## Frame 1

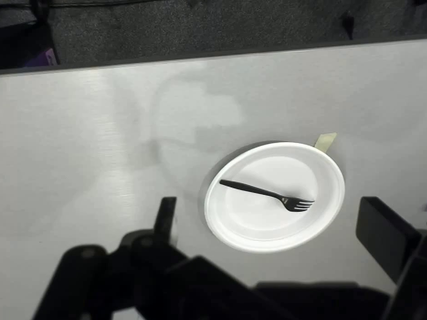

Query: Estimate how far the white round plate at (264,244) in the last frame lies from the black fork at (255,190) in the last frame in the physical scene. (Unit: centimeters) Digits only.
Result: 12.5
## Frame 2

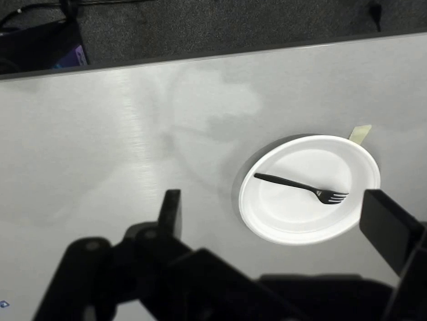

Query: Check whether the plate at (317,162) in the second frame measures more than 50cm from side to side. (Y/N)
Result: N
